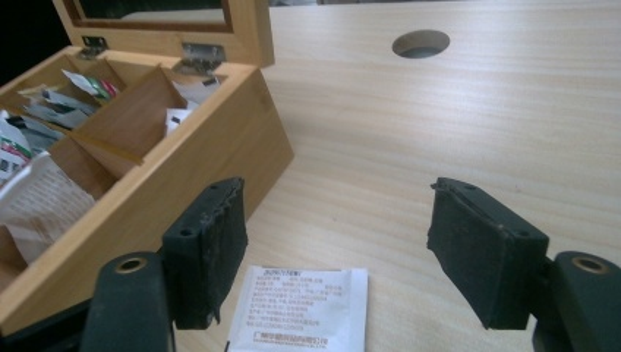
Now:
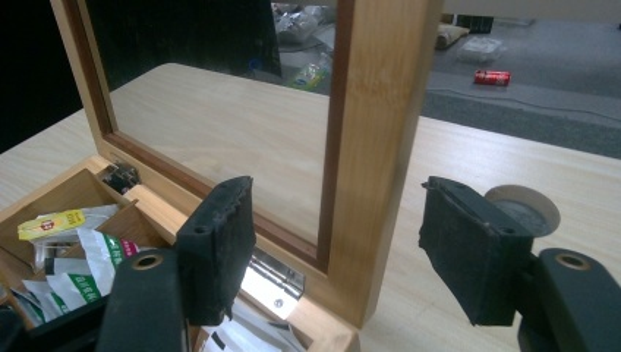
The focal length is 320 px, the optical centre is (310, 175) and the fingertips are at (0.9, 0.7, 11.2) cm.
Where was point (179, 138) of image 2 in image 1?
out of view
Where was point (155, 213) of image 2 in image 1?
[122, 58]
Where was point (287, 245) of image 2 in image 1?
[208, 27]
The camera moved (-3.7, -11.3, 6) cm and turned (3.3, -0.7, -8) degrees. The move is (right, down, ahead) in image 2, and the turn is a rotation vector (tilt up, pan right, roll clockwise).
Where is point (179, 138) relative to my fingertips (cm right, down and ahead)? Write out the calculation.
Match in image 1: out of view, so can't triangulate
Estimated depth ≈ 18.0 cm
Right of the camera = (x - centre x) * depth / focal length = (179 - 310) * 18.0 / 320 = -7.4 cm
Down from the camera = (y - centre y) * depth / focal length = (138 - 175) * 18.0 / 320 = -2.1 cm
Offset = (right, down, depth) - fingertips = (-7.4, -2.1, 18.0) - (0.9, 0.7, 11.2) = (-8.3, -2.8, 6.8) cm
Is that point where the fingertips would close? no
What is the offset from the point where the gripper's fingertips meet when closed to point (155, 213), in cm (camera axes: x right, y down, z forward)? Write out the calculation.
Match in image 1: (122, 58)
Lens distortion: small
With the camera's turn undone = (122, 58) rotated by (-3.3, 0.7, 8) degrees = (147, 55)
Shift in y = 55 - 213 = -158 px
Pixels from centre = 55 - 175 = -120 px
Depth = (focal length * move down - pixels from centre * move ahead) / shift = (320 * (-11.3) - (-120) * 6) / (-158) = (-3616 - (-720)) / (-158) = -2896 / (-158) = 18.3 cm
Right of the camera = (x - centre x) * depth / focal length = (155 - 310) * 18.3 / 320 = -8.9 cm
Down from the camera = (y - centre y) * depth / focal length = (213 - 175) * 18.3 / 320 = 2.2 cm
Offset = (right, down, depth) - fingertips = (-8.9, 2.2, 18.3) - (0.9, 0.7, 11.2) = (-9.8, 1.5, 7.1) cm
Is that point where the fingertips would close? no
